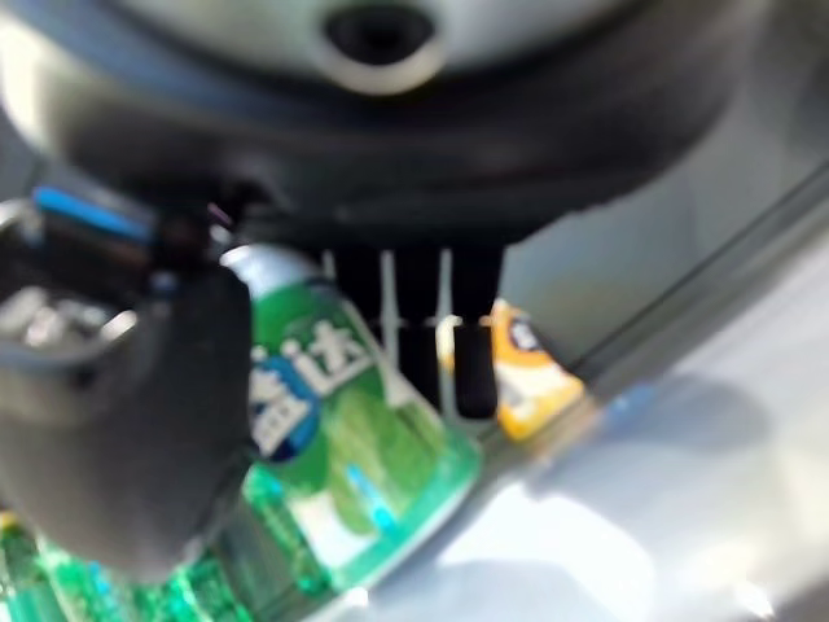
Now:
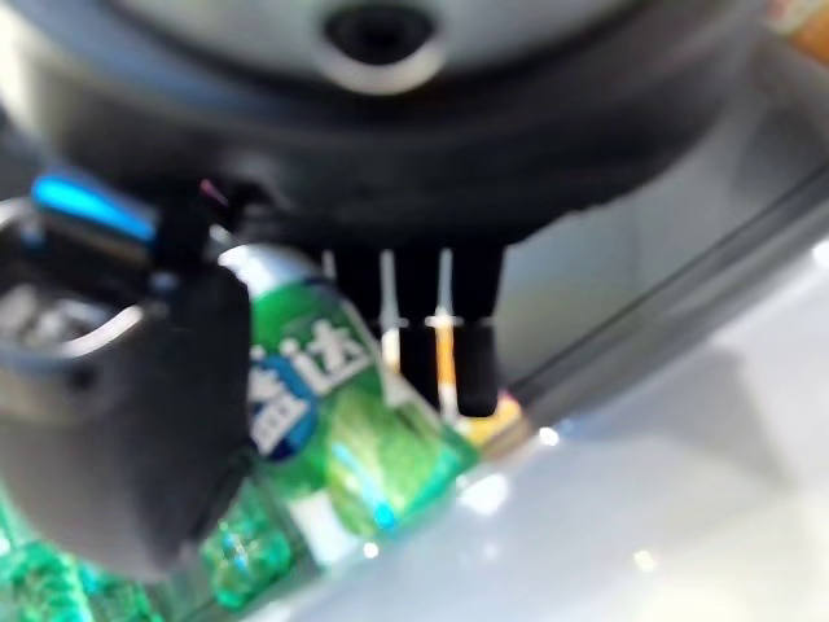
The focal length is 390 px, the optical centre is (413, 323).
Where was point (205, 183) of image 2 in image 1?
on the gripper
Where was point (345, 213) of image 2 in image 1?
on the gripper
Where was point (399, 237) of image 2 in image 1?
on the gripper
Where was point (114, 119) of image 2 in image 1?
on the gripper
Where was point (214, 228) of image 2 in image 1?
on the gripper
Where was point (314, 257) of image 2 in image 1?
on the gripper
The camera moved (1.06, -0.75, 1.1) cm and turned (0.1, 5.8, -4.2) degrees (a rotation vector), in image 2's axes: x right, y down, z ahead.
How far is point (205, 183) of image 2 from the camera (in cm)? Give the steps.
In image 1: it moves with the camera, so can't triangulate
Estimated depth ≈ 5.5 cm
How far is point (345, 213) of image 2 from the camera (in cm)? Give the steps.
In image 1: it moves with the camera, so can't triangulate
Estimated depth ≈ 6.3 cm
